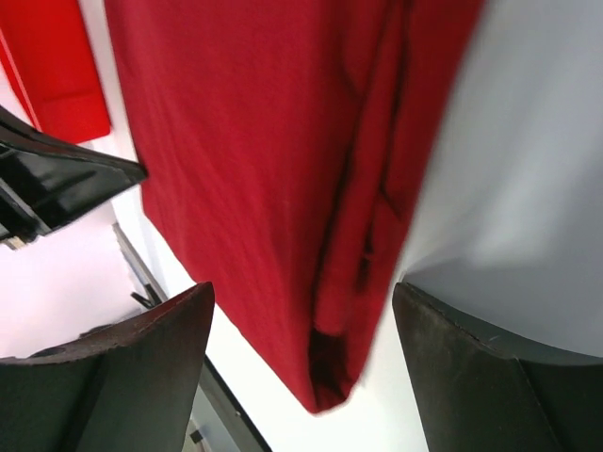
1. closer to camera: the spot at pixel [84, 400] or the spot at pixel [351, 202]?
spot at pixel [84, 400]
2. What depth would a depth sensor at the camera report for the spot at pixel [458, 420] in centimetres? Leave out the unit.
9.7
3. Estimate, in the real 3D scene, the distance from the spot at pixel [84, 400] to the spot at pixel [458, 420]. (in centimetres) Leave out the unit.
8.7
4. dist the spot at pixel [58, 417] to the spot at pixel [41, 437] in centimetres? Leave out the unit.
0.4
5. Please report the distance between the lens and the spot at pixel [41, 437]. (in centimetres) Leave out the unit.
6.1
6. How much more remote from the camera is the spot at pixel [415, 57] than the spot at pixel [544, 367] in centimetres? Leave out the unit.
4.2
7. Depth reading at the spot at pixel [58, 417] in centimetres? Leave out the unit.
6.4
